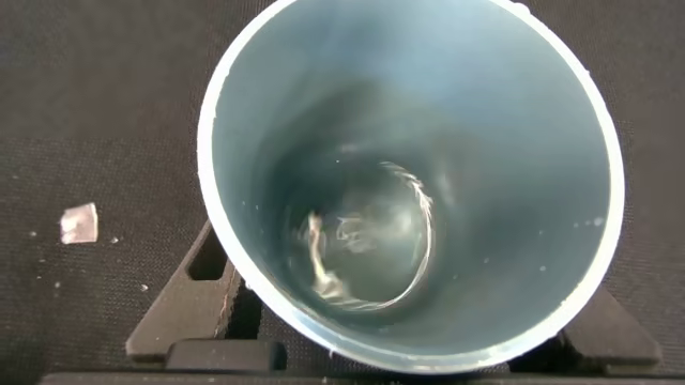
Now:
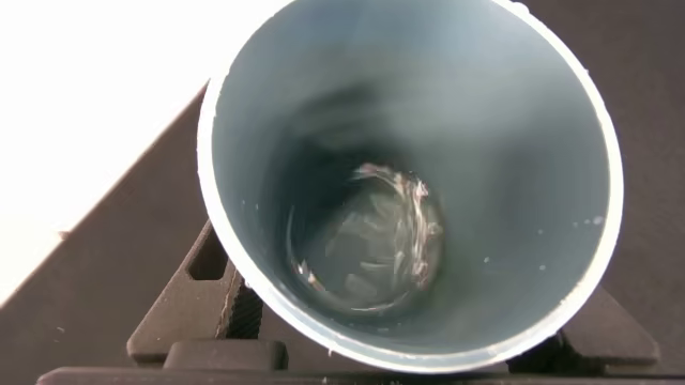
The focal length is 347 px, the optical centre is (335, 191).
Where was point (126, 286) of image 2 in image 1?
out of view
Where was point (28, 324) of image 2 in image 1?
out of view
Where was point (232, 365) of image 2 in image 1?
on the gripper
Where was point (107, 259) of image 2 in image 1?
out of view
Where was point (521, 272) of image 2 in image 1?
on the gripper
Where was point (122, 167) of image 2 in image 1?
out of view
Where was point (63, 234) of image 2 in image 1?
out of view
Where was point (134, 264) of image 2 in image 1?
out of view
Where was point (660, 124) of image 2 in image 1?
out of view
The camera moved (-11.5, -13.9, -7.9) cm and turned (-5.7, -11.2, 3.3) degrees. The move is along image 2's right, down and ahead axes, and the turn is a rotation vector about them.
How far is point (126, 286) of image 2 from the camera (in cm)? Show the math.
Match in image 1: out of view, so can't triangulate
Estimated depth: about 28.7 cm
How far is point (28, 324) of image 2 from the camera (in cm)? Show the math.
Match in image 1: out of view, so can't triangulate
Estimated depth: about 29.8 cm
